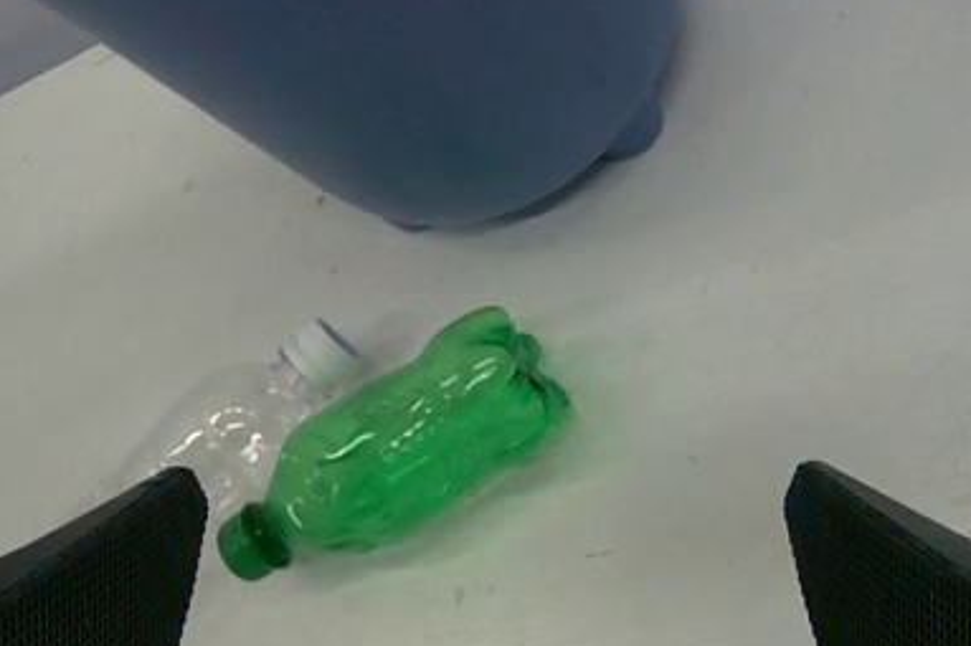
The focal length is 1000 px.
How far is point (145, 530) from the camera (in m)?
0.127
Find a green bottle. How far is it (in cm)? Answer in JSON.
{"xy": [391, 454], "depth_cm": 39.3}
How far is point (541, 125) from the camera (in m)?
0.391
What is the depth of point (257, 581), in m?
0.462
